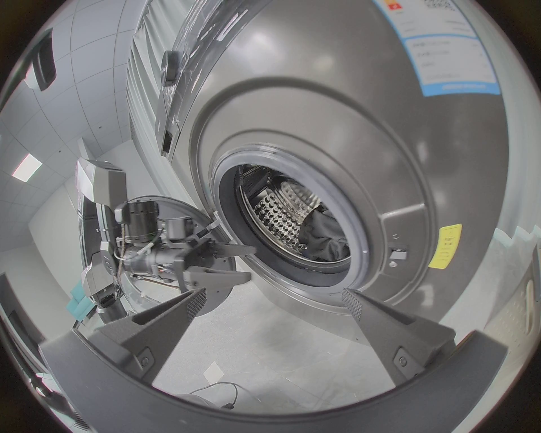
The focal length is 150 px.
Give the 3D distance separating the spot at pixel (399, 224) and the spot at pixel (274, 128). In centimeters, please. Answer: 15.0
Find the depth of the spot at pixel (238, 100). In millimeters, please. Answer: 128
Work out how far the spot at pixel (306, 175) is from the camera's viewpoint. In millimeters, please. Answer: 138
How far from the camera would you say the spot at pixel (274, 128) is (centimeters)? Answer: 13.1
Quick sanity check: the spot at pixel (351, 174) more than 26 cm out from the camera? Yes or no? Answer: no
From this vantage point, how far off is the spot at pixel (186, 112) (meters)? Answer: 0.177
